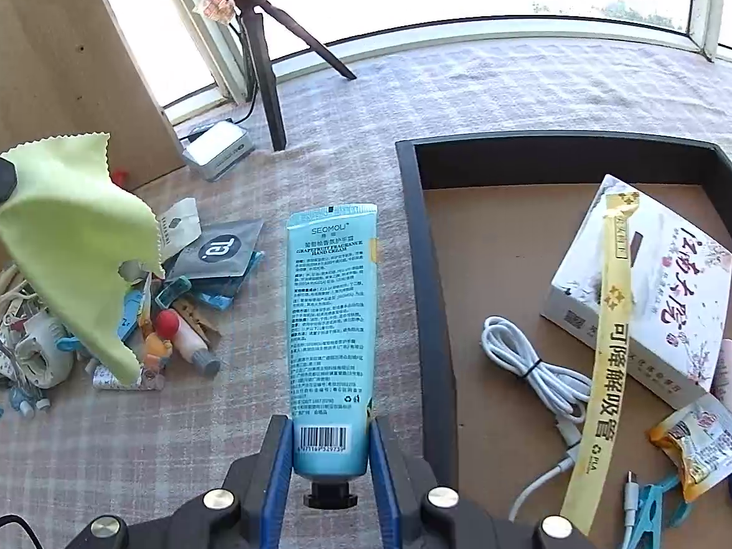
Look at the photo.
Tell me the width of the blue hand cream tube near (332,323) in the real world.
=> 0.028 meters.
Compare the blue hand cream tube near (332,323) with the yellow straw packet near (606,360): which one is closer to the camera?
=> The blue hand cream tube.
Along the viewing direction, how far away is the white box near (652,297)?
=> 0.163 meters.
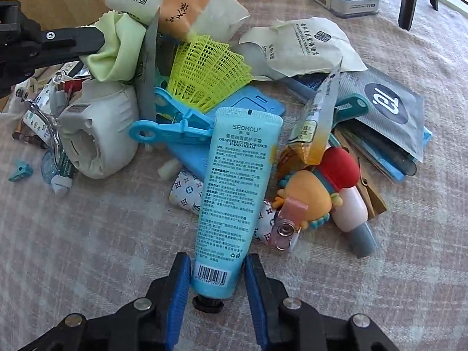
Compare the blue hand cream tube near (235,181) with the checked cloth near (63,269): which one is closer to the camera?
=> The blue hand cream tube.
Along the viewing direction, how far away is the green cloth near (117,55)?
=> 0.114 meters.
